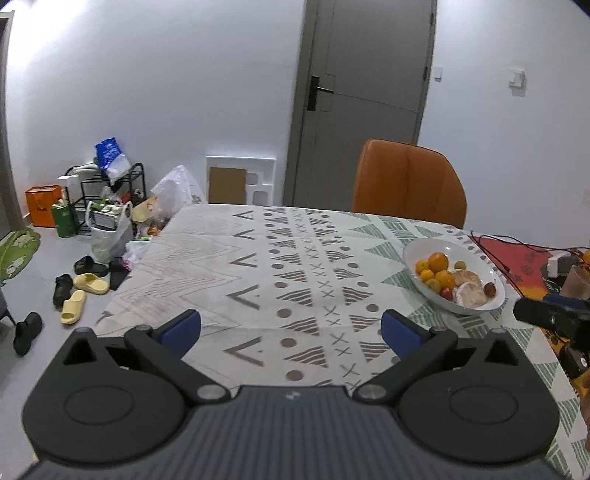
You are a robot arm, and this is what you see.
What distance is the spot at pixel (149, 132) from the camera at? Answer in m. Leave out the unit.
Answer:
1.536
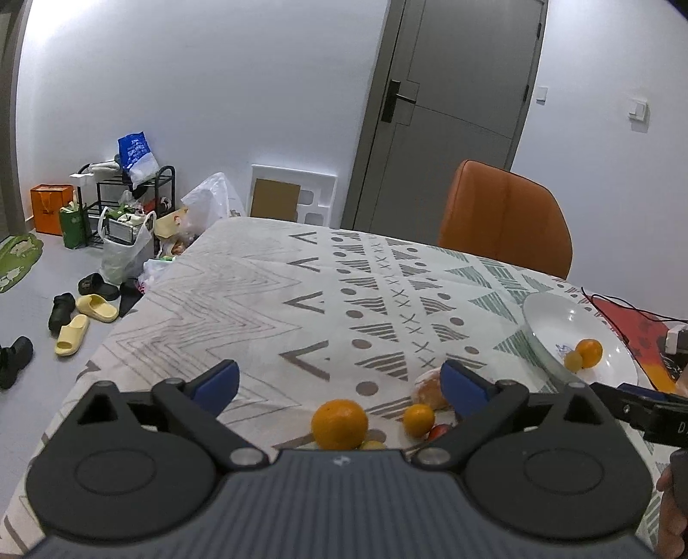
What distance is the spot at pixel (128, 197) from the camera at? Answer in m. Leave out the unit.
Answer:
1.420
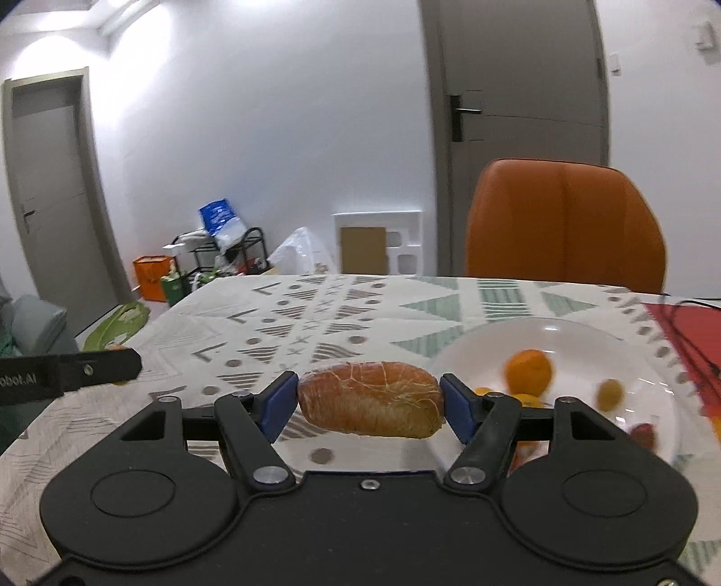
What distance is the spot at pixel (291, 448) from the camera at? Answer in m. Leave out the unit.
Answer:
0.232
